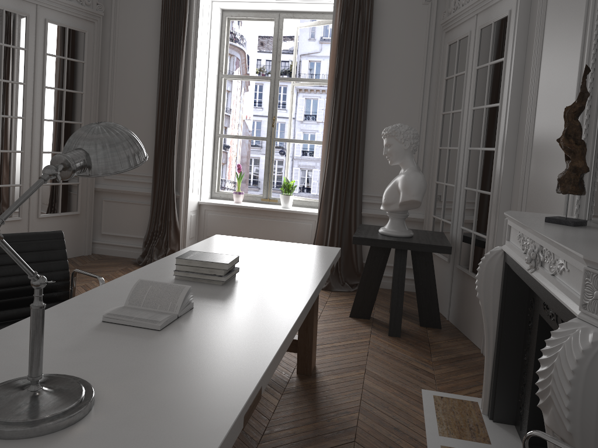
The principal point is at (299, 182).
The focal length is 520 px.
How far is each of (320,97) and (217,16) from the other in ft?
10.5

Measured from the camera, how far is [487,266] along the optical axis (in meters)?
2.85

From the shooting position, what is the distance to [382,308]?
473 centimetres

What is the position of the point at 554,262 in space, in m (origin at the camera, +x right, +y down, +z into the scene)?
(0.98, 0.31, 1.98)

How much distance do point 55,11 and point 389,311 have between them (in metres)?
4.45

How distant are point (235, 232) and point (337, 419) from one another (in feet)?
11.7

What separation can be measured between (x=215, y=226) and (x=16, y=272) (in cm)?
381

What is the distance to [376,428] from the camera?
8.73 ft

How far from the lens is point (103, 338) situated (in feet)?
5.52

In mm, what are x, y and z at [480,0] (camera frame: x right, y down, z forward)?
(1486, -1483, 4217)

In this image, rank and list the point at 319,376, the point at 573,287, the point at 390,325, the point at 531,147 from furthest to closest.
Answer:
1. the point at 390,325
2. the point at 531,147
3. the point at 319,376
4. the point at 573,287

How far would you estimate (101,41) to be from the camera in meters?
5.91

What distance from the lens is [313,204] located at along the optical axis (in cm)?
621

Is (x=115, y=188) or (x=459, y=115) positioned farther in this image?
(x=115, y=188)

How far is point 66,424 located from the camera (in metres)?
1.16

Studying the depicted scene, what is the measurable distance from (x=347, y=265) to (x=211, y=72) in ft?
9.15

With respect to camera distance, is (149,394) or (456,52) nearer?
(149,394)

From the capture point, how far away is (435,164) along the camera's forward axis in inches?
201

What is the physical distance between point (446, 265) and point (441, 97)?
1.64 m

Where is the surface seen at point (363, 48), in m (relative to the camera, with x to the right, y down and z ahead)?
(0.66, -1.36, 5.24)

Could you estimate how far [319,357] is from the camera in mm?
3503

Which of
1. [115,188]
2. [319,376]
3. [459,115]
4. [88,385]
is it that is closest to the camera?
[88,385]

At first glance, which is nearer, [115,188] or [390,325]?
[390,325]
